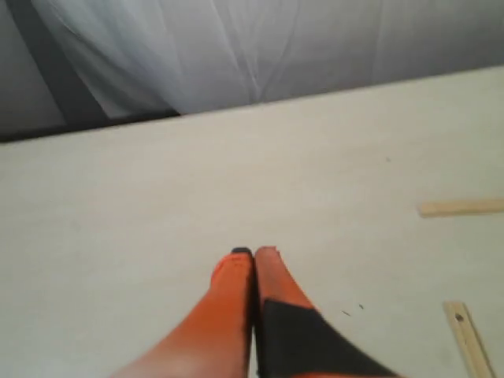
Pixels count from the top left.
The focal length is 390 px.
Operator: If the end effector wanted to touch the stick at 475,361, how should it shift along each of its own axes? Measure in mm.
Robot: Relative to the jaws and in their own frame, the stick at 475,361 is 205 mm right, 218 mm down and 174 mm forward.
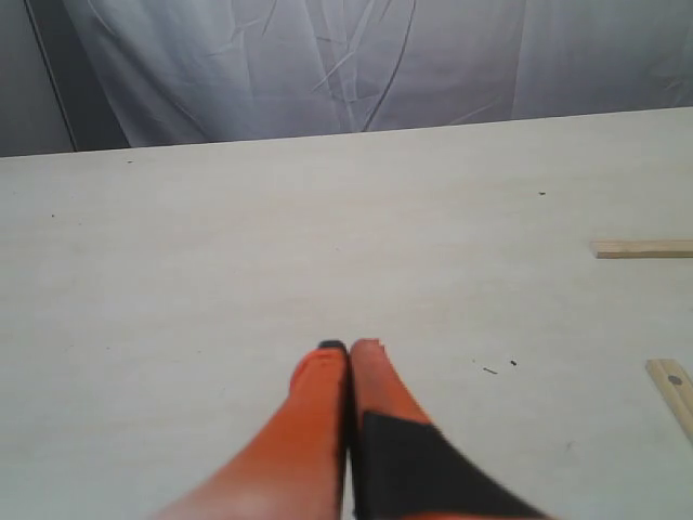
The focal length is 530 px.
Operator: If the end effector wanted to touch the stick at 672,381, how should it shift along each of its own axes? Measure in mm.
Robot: Relative to the jaws and in their own frame, the stick at 672,381 is 201 mm right, 129 mm down and 179 mm forward.
